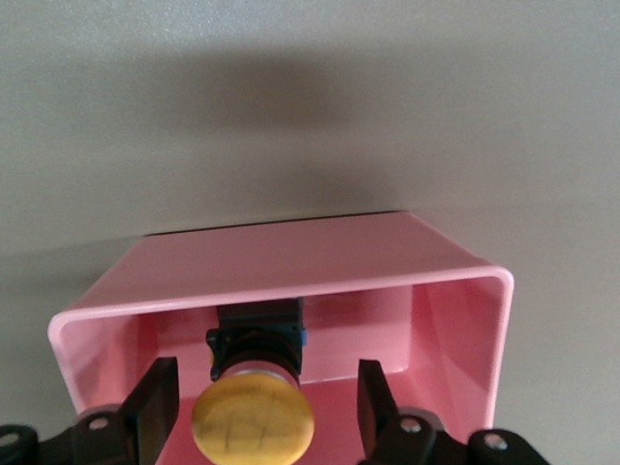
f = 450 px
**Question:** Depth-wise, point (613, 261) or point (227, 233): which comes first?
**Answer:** Point (227, 233).

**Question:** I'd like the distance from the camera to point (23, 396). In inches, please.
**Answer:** About 8.6 in.

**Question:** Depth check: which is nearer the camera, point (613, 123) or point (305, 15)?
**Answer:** Point (305, 15).

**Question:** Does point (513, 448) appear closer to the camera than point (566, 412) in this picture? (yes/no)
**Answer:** Yes.

